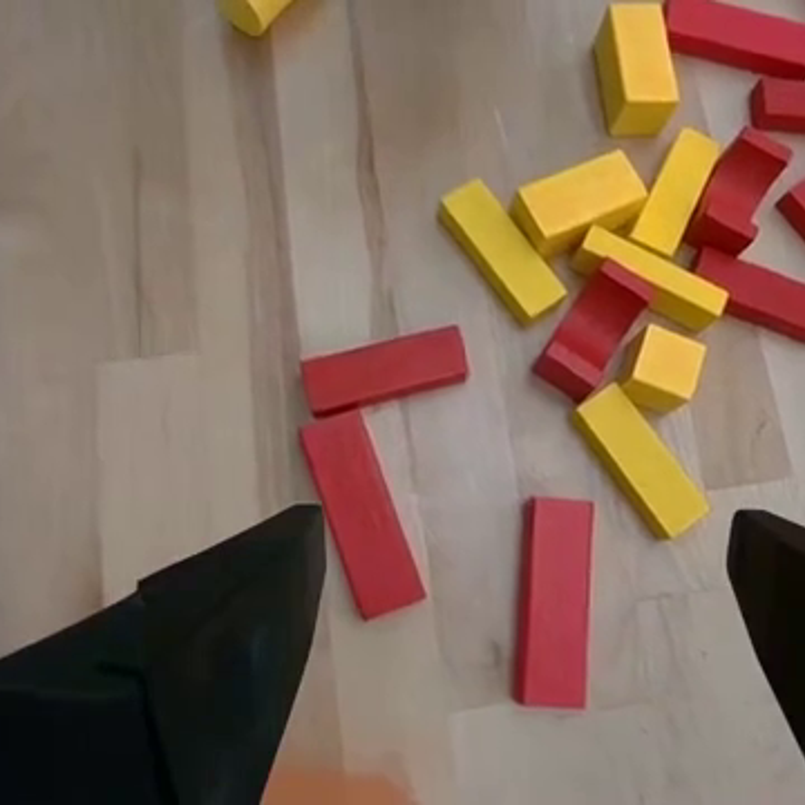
Prompt: In which horizontal direction must the small yellow block located at (591,193) be translated to be centred in the frame?
Response: left

Prompt: Is the small yellow block located at (591,193) wider than 2 centimetres in width?
Response: yes

Prompt: Left or right: which way does the red block located at (383,578) travel to reach the small yellow block located at (591,193) in this shot?
Response: right

Prompt: To place the small yellow block located at (591,193) at the red block located at (383,578), would a person move it down or up in the picture?
Response: down

